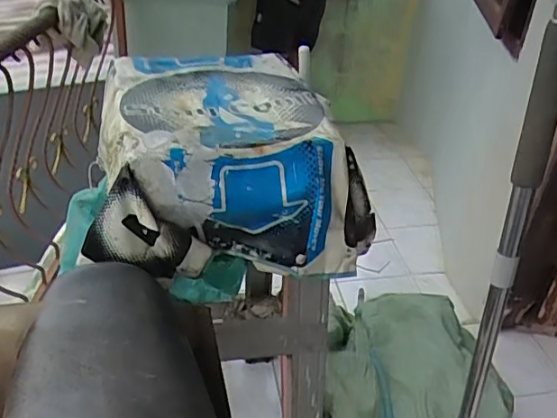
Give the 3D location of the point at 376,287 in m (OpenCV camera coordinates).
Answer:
(0.350, 0.282, 1.986)

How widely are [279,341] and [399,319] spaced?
1.330 ft

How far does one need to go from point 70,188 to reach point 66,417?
1600 mm

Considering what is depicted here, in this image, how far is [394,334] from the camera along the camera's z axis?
4.433ft

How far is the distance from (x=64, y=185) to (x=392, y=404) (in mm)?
1448

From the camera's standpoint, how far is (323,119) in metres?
0.940

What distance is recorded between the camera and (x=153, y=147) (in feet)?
2.684

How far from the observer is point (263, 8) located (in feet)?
7.410

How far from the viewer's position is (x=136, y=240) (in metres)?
0.840

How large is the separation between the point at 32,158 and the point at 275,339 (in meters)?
1.176

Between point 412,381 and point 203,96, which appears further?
point 412,381

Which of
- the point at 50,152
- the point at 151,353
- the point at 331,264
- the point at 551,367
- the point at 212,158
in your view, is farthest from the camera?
the point at 50,152

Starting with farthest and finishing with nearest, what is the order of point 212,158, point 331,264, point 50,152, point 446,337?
point 50,152 → point 446,337 → point 331,264 → point 212,158

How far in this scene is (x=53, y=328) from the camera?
2.341ft

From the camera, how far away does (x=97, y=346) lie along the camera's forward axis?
70.1 cm

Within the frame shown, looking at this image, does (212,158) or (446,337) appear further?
(446,337)

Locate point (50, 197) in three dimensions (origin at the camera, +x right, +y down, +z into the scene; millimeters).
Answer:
(-809, -40, 1963)

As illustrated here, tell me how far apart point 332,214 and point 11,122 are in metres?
1.119

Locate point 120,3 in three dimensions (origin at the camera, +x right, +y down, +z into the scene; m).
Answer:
(-0.561, -0.730, 1.967)

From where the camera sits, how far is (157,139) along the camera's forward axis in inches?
33.32

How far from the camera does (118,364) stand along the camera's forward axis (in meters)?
0.683

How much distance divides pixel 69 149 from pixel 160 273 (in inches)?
54.99

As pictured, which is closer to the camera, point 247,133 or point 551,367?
point 247,133
